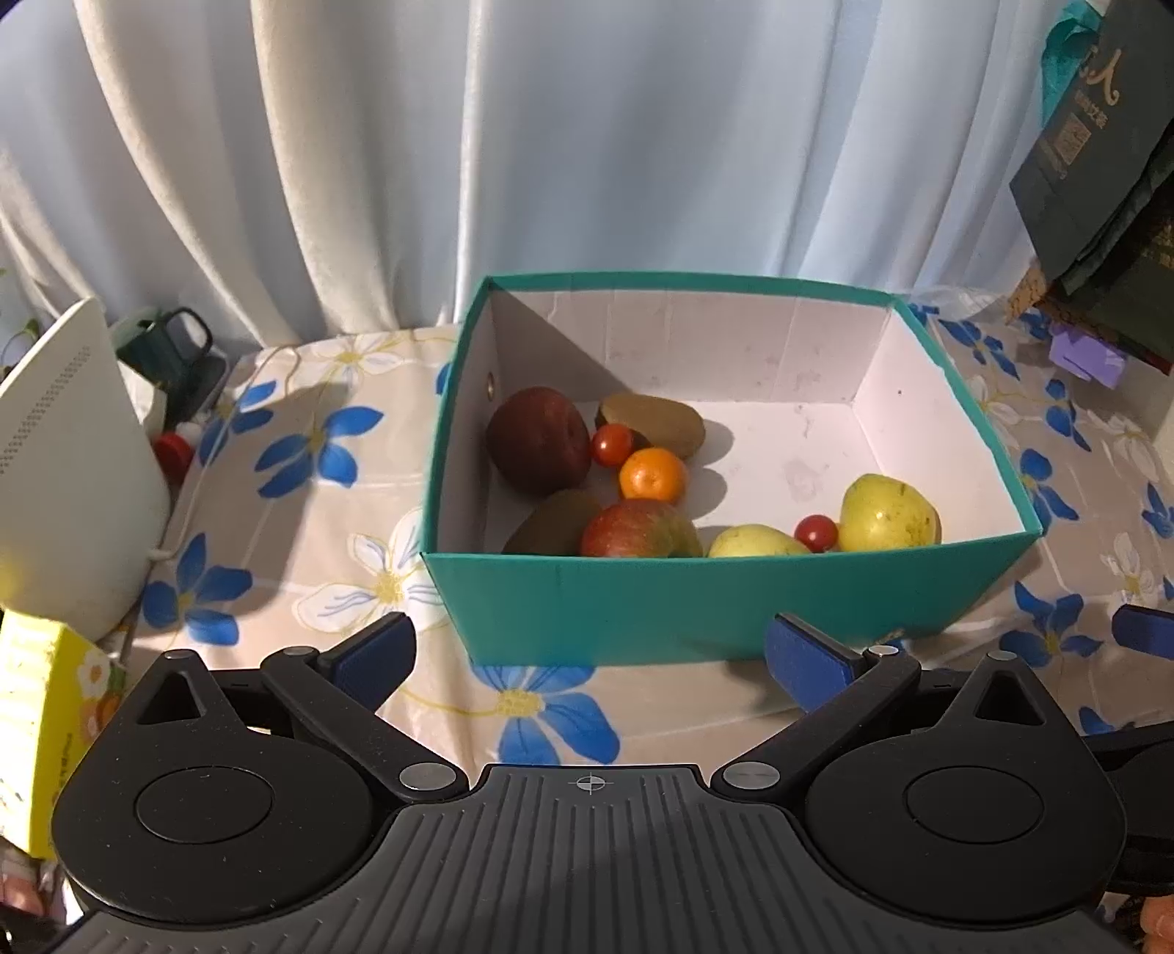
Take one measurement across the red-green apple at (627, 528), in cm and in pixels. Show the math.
Real span ≈ 5.3 cm
Edges: (585, 528), (695, 528)
Span in pixels = 695 − 585 = 110 px
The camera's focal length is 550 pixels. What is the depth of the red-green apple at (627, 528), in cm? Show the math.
Depth = focal length × real span ÷ span in pixels = 550 × 5.3 ÷ 110 = 26.5 cm
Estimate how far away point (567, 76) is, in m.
0.314
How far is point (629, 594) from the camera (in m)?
0.207
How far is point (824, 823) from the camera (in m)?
0.051
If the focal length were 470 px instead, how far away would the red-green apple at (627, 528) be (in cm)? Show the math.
Depth = focal length × real span ÷ span in pixels = 470 × 5.3 ÷ 110 = 22.6 cm
